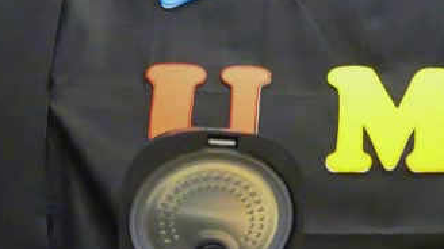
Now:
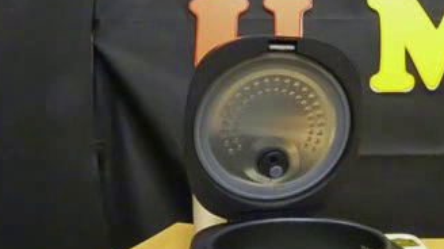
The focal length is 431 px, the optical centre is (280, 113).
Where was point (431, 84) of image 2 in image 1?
[388, 164]
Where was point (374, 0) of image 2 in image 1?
[334, 77]
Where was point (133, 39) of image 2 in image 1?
[88, 105]
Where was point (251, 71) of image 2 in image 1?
[190, 164]
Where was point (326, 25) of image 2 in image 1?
[284, 101]
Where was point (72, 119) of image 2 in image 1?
[23, 179]
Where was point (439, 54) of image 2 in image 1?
[398, 134]
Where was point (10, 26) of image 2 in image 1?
out of view
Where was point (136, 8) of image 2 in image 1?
[94, 70]
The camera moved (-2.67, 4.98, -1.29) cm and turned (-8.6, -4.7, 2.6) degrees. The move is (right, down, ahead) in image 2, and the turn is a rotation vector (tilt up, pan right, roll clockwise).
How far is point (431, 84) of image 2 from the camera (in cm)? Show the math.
Same point in image 1: (388, 164)
Lens distortion: too large to triangulate
Estimated depth ~ 103.5 cm
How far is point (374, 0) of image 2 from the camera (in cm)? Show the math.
Same point in image 1: (334, 77)
Lens distortion: too large to triangulate
Estimated depth ~ 106.2 cm
